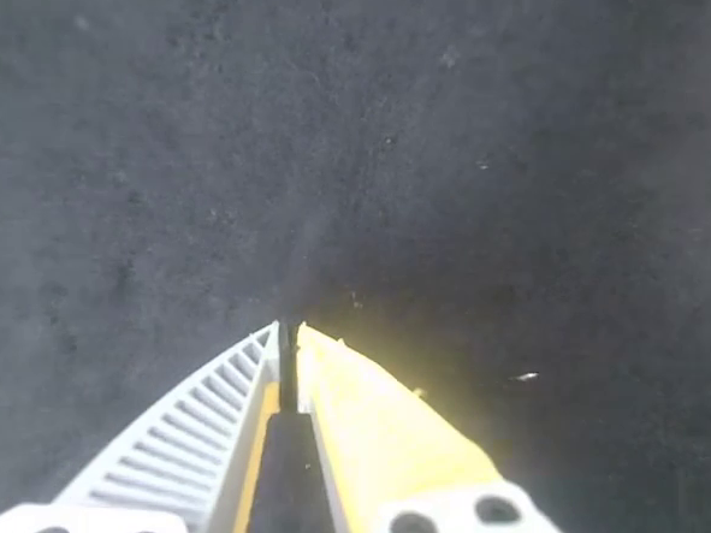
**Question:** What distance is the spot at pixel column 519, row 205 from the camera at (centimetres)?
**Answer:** 14.1 centimetres

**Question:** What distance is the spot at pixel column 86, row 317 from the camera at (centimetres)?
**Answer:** 13.4 centimetres

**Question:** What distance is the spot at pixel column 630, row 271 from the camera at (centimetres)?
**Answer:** 14.6 centimetres

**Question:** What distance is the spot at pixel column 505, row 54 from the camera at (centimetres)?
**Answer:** 13.5 centimetres

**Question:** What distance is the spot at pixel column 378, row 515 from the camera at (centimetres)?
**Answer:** 7.5 centimetres

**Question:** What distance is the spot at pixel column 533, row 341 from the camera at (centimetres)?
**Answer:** 14.7 centimetres

